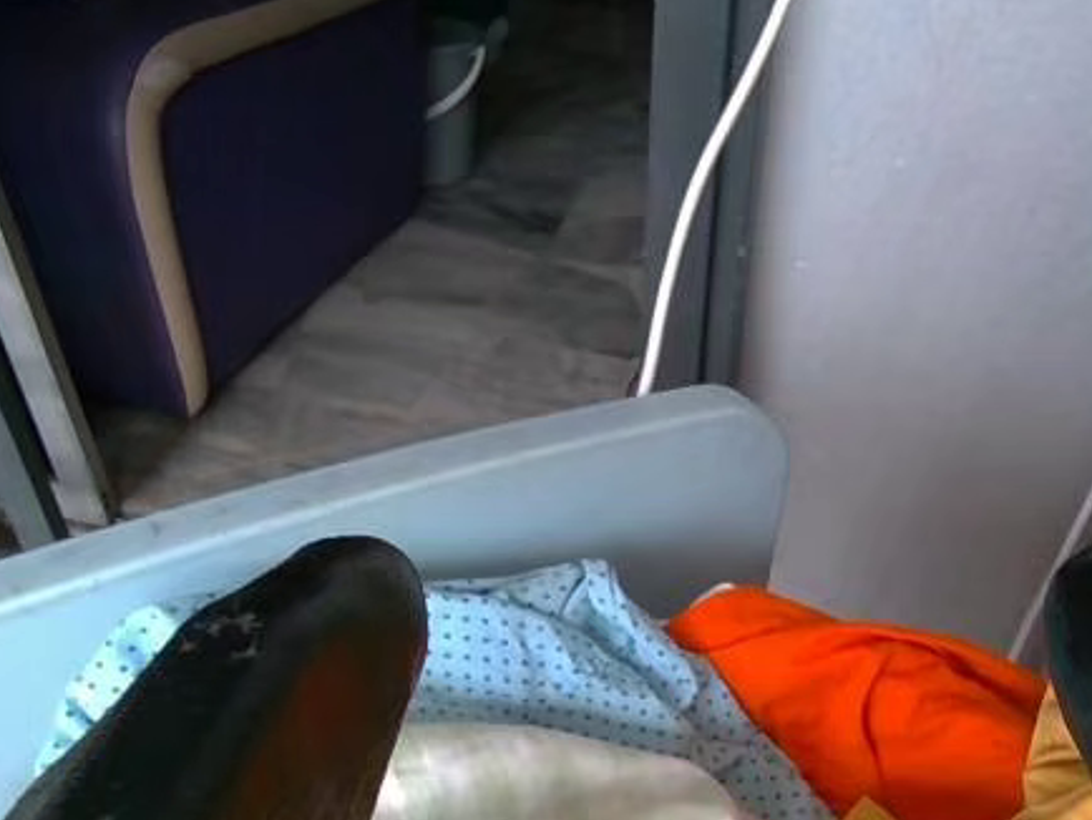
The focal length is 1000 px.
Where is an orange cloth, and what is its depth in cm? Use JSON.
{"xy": [907, 720], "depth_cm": 37.1}
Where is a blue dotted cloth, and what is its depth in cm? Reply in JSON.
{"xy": [544, 650], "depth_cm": 35.5}
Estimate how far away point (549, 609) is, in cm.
36.2
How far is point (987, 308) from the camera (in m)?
0.811
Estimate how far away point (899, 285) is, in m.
0.812
